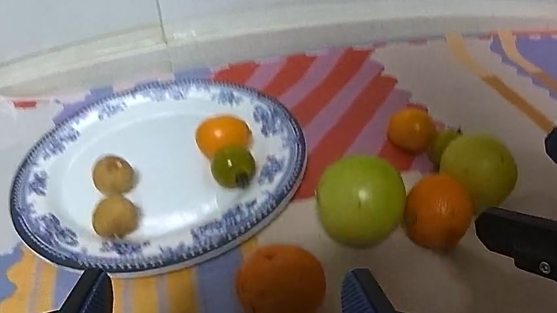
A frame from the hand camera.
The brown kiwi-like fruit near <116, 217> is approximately 2.8 cm in width.
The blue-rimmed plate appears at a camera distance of 24.5 cm.
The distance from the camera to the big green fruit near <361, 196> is 19.6 cm.
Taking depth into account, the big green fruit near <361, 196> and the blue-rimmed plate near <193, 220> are 10.3 cm apart.
